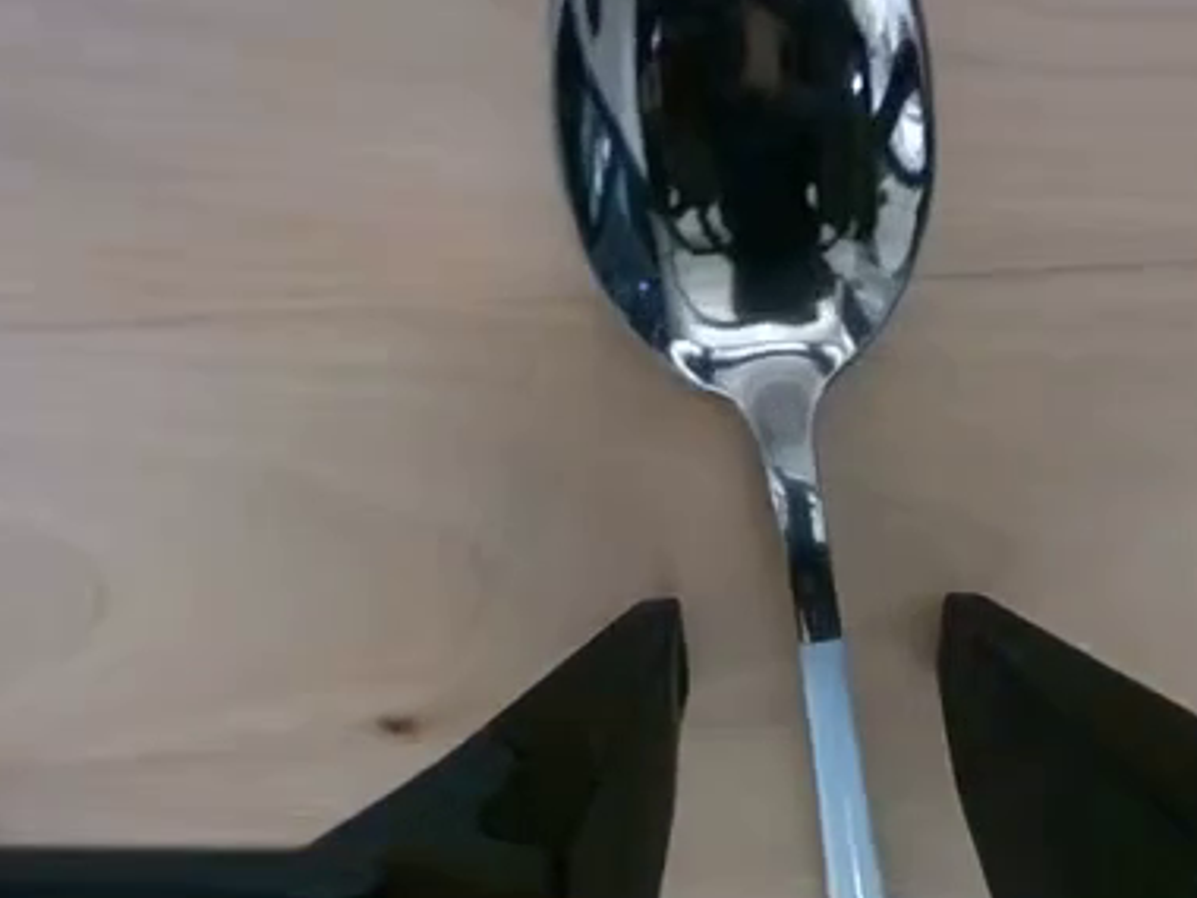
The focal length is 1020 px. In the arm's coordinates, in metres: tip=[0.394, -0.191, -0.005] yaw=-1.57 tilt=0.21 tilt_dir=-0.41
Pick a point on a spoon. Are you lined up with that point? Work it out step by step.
Spoon: pixel (735, 11)
Spot straight below the gripper: (793, 642)
Offset right in the image ~ -0.008 m
Offset up in the image ~ 0.062 m
Image right, in the arm's axes = (cos(yaw), sin(yaw)) = (cos(-1.57), sin(-1.57)) = (0.001, -1.000)
Image up, in the arm's axes = (-sin(yaw), cos(yaw)) = (1.000, 0.001)
Move = offset right * image right + offset up * image up = -0.008 * (0.001, -1.000) + 0.062 * (1.000, 0.001) = (0.062, 0.008) m
Goal = tip + move = (0.394, -0.191) + (0.062, 0.008) = (0.456, -0.183) m
Length of the move = sqrt(0.062**2 + 0.008**2) = 0.063 m
Lined up (within 0.02 m)? 0.063 >= 0.02, so no
